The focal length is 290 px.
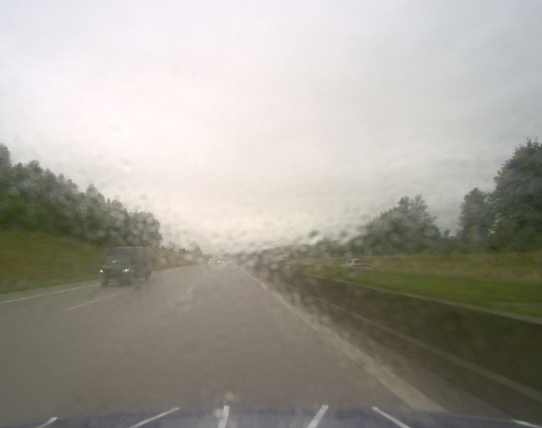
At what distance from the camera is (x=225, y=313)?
8221mm

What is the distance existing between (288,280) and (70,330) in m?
9.11

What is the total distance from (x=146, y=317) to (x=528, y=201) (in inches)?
2322

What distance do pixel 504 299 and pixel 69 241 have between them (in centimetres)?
4749

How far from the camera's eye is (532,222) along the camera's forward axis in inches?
1926

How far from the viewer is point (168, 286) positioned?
16.7 m

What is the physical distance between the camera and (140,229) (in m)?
74.3

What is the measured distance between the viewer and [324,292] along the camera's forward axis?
8300 millimetres

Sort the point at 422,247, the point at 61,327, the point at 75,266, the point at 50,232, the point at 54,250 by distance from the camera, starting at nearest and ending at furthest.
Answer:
the point at 61,327 → the point at 75,266 → the point at 54,250 → the point at 50,232 → the point at 422,247

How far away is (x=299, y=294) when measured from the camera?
10.7 metres

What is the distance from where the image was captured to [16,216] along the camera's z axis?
102 feet

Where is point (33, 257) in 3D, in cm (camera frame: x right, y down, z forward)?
(-2216, 387, 2351)

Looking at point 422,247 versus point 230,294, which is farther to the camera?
point 422,247

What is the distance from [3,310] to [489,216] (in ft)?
217

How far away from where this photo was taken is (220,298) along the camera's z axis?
37.1 feet

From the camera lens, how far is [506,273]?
29387 mm

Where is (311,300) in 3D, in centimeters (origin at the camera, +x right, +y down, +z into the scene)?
(122, 281, 930)

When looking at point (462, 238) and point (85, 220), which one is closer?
point (85, 220)

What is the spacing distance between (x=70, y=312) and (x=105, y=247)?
158 feet

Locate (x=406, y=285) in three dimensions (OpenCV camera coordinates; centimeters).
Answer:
(353, 196, 815)

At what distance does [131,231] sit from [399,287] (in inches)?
2616

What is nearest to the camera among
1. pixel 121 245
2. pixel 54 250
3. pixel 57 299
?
pixel 57 299
